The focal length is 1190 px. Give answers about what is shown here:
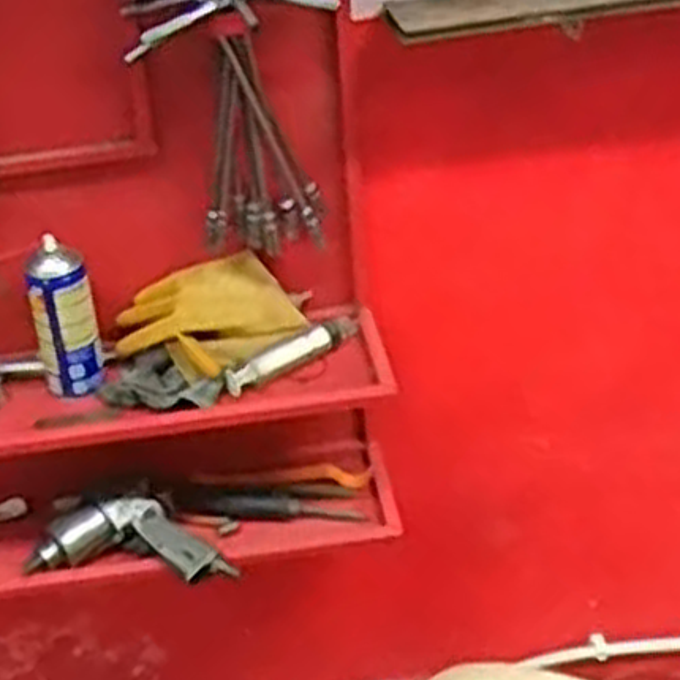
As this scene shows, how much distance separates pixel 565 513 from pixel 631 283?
1.104 feet

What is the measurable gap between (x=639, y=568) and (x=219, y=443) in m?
0.614

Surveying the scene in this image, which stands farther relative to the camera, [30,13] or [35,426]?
[35,426]

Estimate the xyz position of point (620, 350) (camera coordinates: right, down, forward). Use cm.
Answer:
(35.7, 1.2, 156.6)

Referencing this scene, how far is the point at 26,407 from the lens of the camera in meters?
1.286

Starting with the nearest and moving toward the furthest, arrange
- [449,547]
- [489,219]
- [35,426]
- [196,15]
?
[196,15] < [35,426] < [489,219] < [449,547]

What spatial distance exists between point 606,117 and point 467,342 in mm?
320

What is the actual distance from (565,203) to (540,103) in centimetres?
14.9

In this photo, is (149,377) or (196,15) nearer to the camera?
(196,15)

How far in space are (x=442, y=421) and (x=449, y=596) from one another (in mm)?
281

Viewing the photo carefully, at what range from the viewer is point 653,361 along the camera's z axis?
1565mm

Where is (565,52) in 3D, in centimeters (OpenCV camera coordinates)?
(24.1, -31.0, 129.1)

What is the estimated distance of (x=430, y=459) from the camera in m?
1.574

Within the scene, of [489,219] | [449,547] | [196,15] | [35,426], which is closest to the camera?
[196,15]

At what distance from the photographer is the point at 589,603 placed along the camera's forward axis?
5.584ft

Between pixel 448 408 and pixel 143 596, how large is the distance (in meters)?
0.478

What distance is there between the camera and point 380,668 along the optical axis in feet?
5.567

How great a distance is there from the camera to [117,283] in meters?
1.341

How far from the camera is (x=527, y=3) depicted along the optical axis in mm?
1145

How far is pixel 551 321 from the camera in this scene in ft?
4.994

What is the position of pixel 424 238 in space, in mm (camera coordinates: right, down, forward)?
(97, -119, 1388)

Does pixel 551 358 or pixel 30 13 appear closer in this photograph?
pixel 30 13

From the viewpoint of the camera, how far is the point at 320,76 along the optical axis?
1.198m
